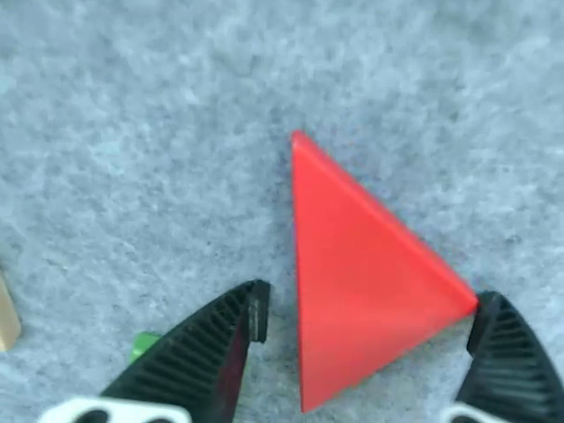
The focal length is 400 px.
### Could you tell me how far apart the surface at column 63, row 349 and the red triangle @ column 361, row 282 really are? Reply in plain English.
I get 103 mm.

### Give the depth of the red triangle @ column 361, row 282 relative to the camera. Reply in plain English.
100 mm or so.

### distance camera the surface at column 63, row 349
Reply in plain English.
That's 132 mm.

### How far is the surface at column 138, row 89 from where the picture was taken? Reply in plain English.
Estimated at 84 mm.

